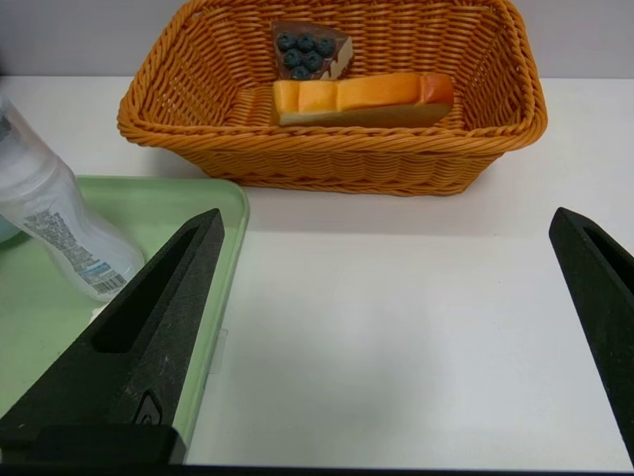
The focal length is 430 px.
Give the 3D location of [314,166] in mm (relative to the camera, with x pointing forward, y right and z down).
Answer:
(325, -1, -53)

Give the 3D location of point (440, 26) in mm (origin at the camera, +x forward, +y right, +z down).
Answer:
(386, 114, -194)

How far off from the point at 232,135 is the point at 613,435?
0.294 meters

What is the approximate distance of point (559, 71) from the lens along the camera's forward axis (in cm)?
42.6

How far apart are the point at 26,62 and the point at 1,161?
0.366 meters

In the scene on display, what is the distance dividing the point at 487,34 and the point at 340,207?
20.1 centimetres

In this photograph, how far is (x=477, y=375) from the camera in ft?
0.858

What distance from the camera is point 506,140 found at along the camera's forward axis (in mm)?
262

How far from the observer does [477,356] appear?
10.59 inches

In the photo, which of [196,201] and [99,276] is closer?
[99,276]

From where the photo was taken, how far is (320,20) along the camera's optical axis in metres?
0.400

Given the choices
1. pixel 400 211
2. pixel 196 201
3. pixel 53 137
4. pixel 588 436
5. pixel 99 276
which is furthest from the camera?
pixel 53 137

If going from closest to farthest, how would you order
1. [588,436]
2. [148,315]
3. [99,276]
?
[148,315] < [588,436] < [99,276]

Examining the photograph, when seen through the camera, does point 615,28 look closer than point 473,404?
No

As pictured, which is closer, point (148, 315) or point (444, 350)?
point (148, 315)

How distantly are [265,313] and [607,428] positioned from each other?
8.82 inches

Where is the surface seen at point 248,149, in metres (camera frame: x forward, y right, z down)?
(0.287, -0.044, -0.058)

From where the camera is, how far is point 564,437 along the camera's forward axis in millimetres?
235

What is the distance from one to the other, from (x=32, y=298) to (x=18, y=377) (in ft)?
0.199

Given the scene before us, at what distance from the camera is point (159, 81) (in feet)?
1.131

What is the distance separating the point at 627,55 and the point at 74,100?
1.890 ft

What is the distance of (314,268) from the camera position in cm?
32.3

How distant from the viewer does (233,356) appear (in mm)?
288
